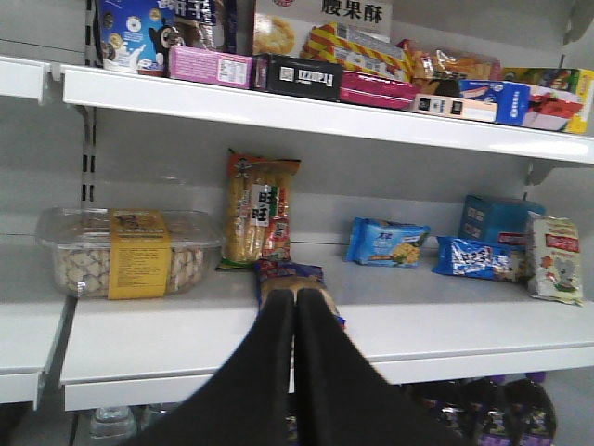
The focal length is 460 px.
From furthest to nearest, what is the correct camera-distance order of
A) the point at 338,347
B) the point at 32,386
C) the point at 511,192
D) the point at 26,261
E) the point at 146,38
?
the point at 511,192
the point at 26,261
the point at 146,38
the point at 32,386
the point at 338,347

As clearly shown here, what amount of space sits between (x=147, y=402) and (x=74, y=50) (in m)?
0.523

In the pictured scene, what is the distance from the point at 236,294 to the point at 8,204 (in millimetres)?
387

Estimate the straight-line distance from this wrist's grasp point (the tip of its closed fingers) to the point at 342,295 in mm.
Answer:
620

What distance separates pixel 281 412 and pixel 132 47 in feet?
1.674

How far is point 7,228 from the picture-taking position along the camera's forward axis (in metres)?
0.730

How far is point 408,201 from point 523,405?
16.16 inches

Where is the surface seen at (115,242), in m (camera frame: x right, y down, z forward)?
(-0.228, 0.042, 0.576)

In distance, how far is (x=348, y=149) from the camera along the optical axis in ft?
2.866

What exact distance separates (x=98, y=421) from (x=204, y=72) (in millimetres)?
411

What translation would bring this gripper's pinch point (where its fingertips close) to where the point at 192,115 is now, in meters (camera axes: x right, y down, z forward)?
(-0.092, -0.112, 0.284)

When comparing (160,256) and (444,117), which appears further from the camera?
(160,256)

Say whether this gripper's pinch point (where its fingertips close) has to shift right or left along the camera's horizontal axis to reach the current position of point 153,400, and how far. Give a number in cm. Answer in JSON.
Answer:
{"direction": "left", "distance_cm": 14.8}

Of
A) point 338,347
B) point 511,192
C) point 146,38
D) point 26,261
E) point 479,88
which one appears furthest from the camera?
point 511,192

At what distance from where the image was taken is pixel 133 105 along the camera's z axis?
38.9 centimetres

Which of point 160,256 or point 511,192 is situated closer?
point 160,256

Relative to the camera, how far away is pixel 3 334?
1.665 ft

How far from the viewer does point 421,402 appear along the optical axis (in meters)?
0.712

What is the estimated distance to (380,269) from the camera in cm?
85.9

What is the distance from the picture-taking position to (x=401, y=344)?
60.5cm

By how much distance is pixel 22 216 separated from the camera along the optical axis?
2.404 ft

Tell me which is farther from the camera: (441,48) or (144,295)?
(441,48)

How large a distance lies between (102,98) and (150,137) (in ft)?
1.269

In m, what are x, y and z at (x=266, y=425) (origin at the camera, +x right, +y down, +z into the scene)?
(-0.004, 0.029, 0.062)

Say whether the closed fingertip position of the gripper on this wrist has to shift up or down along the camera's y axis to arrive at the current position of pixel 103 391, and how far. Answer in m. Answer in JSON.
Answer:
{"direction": "down", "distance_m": 0.150}

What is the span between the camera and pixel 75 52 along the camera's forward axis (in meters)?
0.697

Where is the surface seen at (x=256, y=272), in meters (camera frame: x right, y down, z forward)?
(-0.064, 0.101, 0.724)
